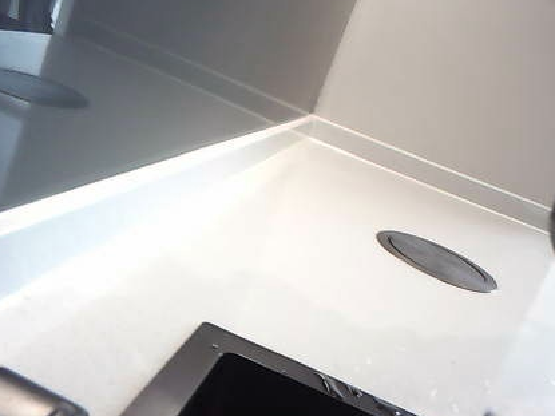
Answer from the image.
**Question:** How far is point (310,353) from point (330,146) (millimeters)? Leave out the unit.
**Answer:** 924

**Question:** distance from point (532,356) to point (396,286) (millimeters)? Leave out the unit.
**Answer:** 148

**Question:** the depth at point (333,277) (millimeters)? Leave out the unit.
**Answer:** 611

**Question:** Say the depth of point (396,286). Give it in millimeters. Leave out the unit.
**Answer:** 648

